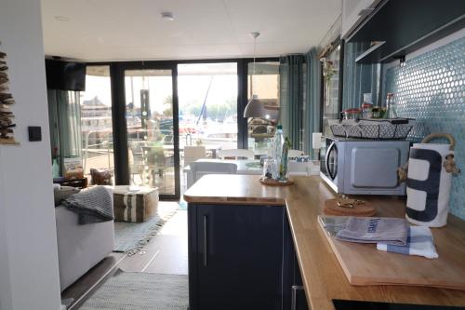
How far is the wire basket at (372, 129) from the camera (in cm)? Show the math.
Endpoints: (329, 127), (413, 127)
Actual size ≈ 37.9 cm
Apparent size = 413 - 329 = 84 px
Focal length ≈ 310 px
Depth = focal length · actual size / apparent size = 310 · 37.9 / 84 = 139.9 cm
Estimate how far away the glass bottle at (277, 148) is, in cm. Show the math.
Endpoints: (279, 125), (276, 179)
Actual size ≈ 32.9 cm
Apparent size = √((279 - 276)² + (179 - 125)²) = 54 px
Depth = focal length · actual size / apparent size = 310 · 32.9 / 54 = 188.9 cm
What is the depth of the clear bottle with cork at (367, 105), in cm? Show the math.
Endpoints: (367, 92), (367, 119)
Actual size ≈ 14.5 cm
Apparent size = 119 - 92 = 27 px
Depth = focal length · actual size / apparent size = 310 · 14.5 / 27 = 166.5 cm
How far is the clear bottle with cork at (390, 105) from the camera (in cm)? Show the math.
Endpoints: (391, 92), (391, 118)
Actual size ≈ 13.8 cm
Apparent size = 118 - 92 = 26 px
Depth = focal length · actual size / apparent size = 310 · 13.8 / 26 = 164.5 cm
